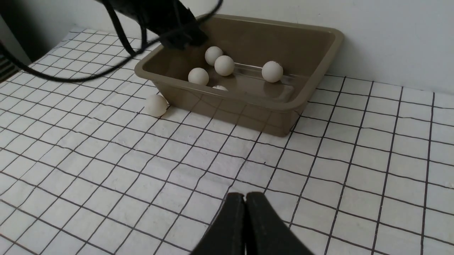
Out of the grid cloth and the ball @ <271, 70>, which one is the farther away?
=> the ball
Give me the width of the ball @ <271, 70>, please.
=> 0.040 meters
